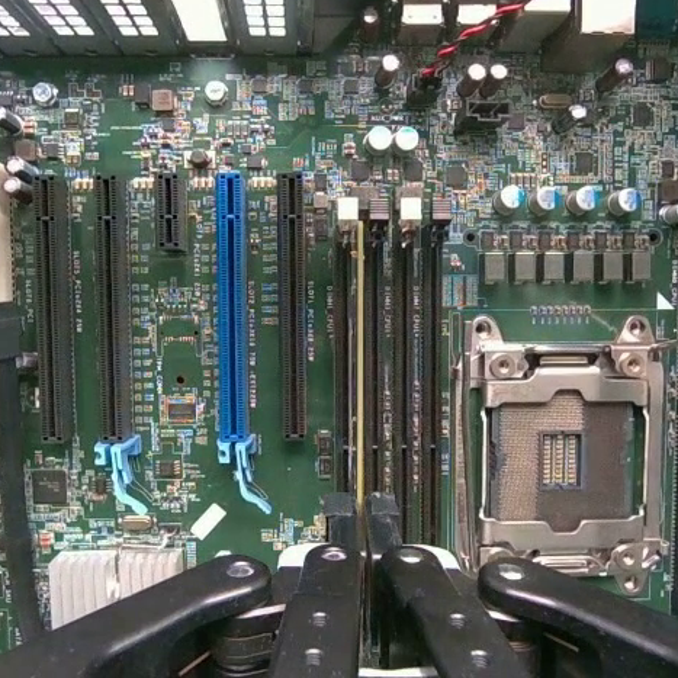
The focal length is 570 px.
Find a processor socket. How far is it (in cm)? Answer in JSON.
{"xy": [568, 481], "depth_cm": 20.5}
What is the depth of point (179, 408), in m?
0.202
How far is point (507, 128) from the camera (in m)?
0.201
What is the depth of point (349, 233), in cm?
19.2
